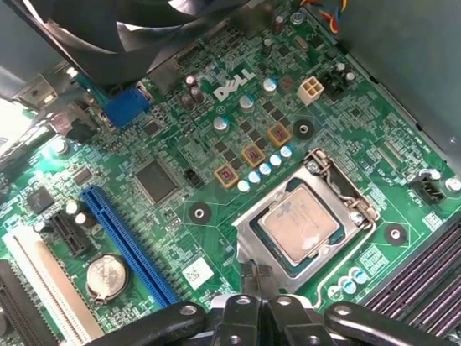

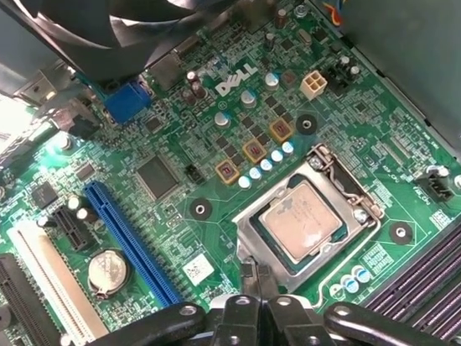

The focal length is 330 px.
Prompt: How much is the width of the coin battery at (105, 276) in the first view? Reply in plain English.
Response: The estimated width of the coin battery at (105, 276) in the first view is 24 mm.

